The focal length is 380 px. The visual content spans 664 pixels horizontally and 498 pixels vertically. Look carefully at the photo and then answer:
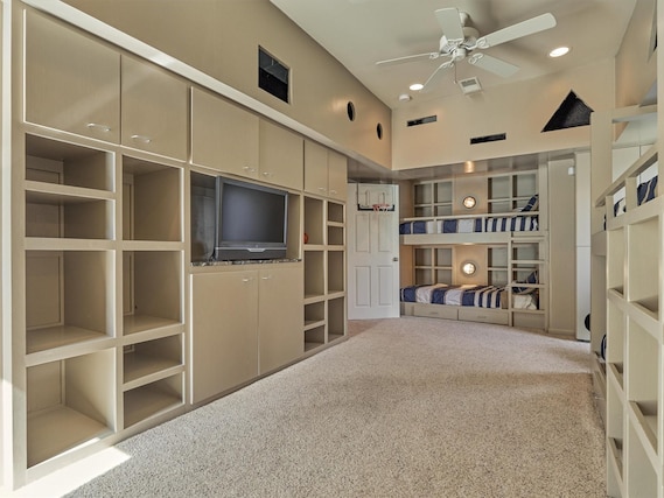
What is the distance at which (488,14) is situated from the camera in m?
3.31

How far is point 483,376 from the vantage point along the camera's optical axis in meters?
3.24

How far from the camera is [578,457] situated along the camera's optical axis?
78.1 inches

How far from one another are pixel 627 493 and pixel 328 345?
306 centimetres

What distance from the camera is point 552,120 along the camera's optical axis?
4.58 metres

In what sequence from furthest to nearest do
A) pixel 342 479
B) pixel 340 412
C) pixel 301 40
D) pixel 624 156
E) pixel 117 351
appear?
pixel 624 156 > pixel 301 40 > pixel 340 412 > pixel 117 351 > pixel 342 479

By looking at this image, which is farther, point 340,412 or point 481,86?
point 481,86

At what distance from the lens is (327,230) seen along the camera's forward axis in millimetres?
4236

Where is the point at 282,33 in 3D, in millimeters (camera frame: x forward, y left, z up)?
(3214, 415, 1813)

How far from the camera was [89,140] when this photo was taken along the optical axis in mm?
1932

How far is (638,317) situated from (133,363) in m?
2.62

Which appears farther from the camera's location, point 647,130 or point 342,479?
point 647,130

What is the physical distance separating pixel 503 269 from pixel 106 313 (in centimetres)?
589

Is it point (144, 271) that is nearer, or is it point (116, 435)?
point (116, 435)

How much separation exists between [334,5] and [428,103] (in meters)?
2.47

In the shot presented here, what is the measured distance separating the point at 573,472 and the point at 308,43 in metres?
3.67

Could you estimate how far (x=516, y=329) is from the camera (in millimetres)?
5233

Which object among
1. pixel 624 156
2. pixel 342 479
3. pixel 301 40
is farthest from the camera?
pixel 624 156

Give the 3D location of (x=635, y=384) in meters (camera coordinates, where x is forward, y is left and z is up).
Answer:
(1.28, -0.97, -0.44)

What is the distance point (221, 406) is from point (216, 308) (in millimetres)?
658

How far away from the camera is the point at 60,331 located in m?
2.12

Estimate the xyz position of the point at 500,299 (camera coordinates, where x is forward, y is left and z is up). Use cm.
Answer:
(564, -241, -72)

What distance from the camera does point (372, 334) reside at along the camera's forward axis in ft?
16.1
